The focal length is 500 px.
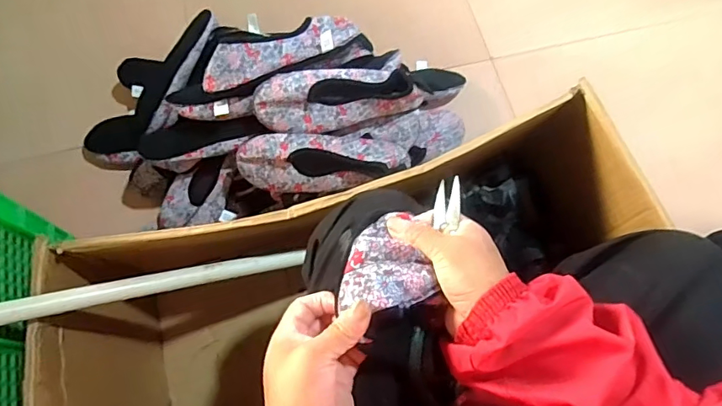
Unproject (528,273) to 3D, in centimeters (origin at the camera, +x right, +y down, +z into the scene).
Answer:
(25.9, 10.8, 77.7)

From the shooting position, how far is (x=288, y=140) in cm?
75.0

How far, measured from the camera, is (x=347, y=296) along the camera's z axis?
37.7cm

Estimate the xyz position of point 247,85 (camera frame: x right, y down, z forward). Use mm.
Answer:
(-166, -172, 739)

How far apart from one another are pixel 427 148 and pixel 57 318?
0.570m

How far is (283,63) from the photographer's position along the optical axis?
2.451 feet

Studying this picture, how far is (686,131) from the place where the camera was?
1001 millimetres

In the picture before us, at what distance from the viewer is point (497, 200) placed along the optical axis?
0.810 meters

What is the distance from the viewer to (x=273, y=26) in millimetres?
1060

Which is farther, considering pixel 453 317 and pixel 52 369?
pixel 52 369

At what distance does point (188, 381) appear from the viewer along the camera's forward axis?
0.798m

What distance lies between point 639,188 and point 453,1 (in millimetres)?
624

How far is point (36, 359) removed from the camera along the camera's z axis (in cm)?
55.4

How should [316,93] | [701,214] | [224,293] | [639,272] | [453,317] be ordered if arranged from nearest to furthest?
[453,317]
[639,272]
[316,93]
[224,293]
[701,214]

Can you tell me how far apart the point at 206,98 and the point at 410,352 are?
0.511m

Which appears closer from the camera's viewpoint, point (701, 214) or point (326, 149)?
point (326, 149)

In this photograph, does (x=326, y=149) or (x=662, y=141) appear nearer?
(x=326, y=149)

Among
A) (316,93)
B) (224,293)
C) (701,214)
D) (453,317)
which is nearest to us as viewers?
(453,317)

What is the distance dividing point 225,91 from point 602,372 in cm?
60.4

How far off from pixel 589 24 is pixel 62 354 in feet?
3.896

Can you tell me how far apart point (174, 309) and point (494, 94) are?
0.711 meters

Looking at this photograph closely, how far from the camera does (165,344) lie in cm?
81.2

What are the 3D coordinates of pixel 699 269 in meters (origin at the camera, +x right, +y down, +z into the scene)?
(0.353, 0.070, 0.525)
